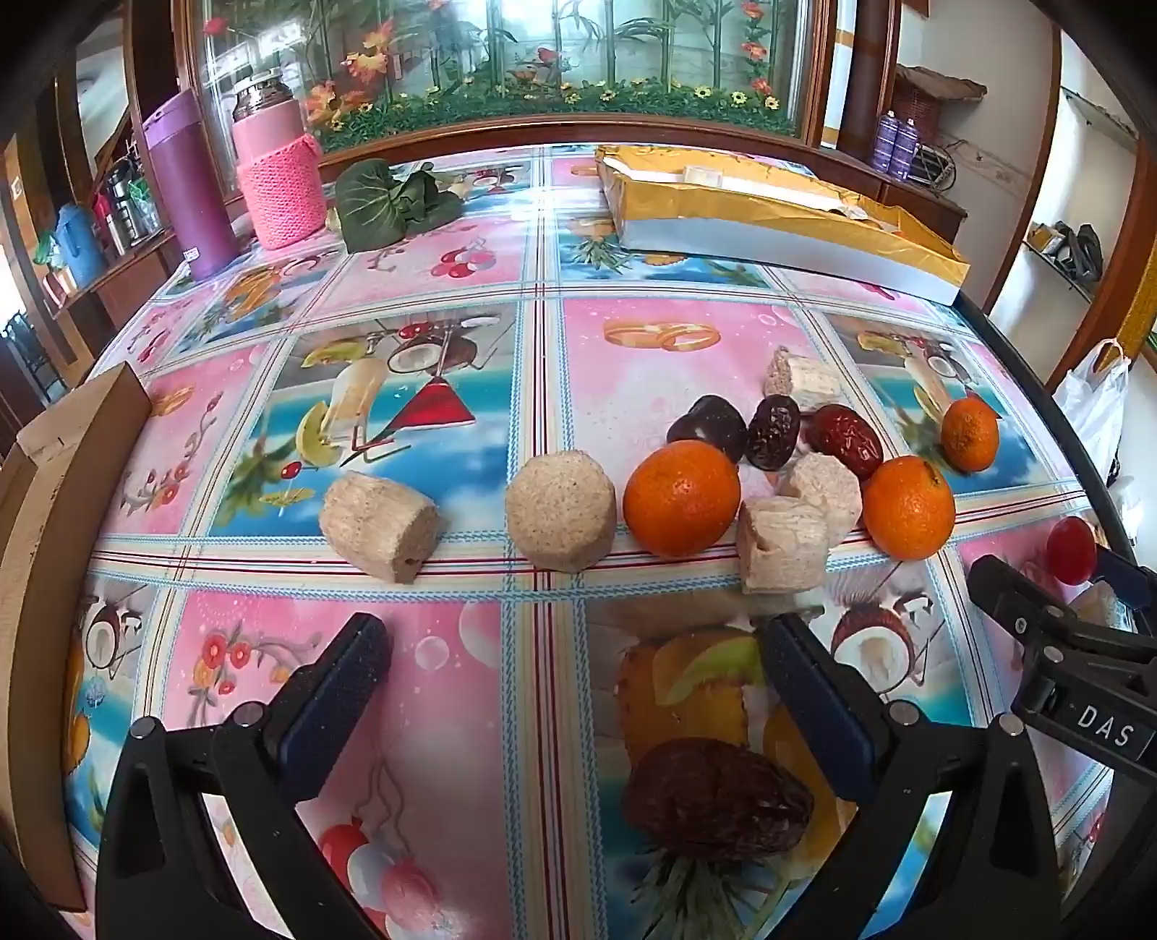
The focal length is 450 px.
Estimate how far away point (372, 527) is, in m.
0.11
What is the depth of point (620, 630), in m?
0.11
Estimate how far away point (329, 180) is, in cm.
86.6
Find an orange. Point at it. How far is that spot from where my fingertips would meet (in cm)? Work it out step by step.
Where the fingertips would meet: at (575, 602), depth: about 13.1 cm
Orange: at (680, 497), depth: about 10.7 cm
Ahead = object depth - fingertip depth = 10.7 - 13.1 = -2.4 cm
Right of the fingertips: about 2.6 cm
Down from the fingertips: about -3.2 cm
Straight-line distance = sqrt(ahead^2 + right^2 + down^2) = sqrt((-2.4)^2 + 2.6^2 + (-3.2)^2) = 4.8 cm
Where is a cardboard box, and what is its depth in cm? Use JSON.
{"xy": [677, 200], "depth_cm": 20.9}
